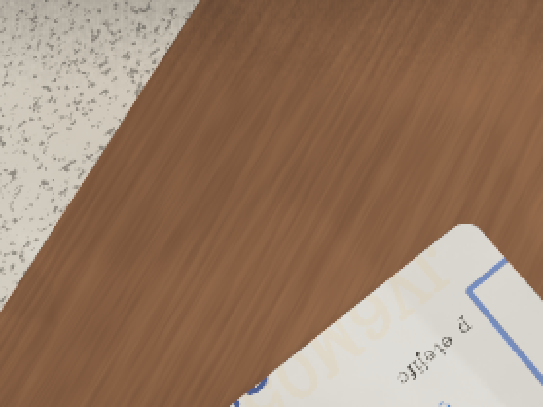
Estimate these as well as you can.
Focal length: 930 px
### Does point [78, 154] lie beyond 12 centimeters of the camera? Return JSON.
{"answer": true}

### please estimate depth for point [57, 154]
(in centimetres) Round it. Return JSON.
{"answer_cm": 19}

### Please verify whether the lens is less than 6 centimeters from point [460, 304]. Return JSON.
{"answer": false}

